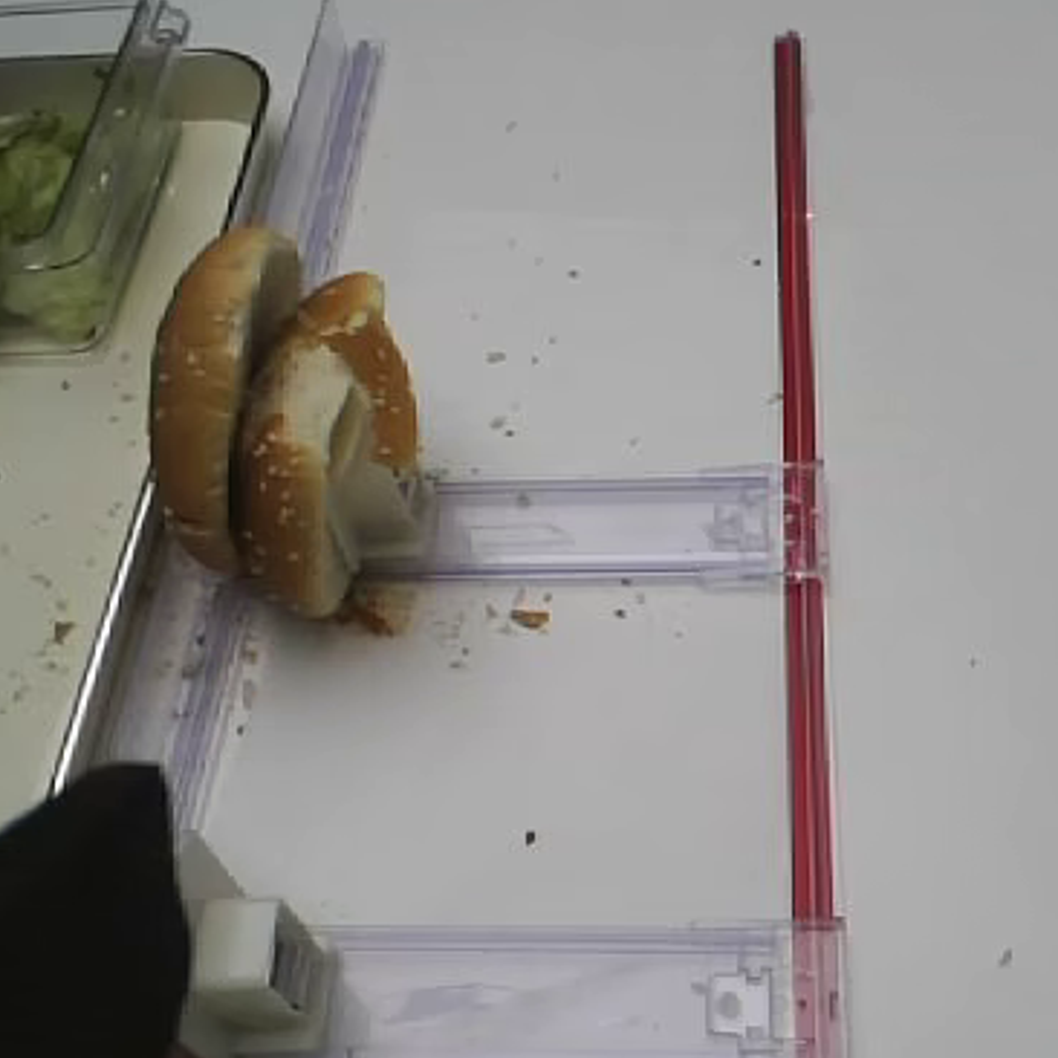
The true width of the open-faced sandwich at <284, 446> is 6.5 centimeters.
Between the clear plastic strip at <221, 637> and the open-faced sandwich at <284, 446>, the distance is 8.7 centimeters.
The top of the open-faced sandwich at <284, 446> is 9.2 centimeters above the tabletop.
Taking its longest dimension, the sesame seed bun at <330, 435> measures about 8.7 centimeters.
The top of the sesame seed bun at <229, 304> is 9.2 centimeters above the tabletop.
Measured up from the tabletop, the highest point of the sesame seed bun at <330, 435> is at 8.1 centimeters.
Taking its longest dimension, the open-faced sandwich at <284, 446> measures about 9.1 centimeters.
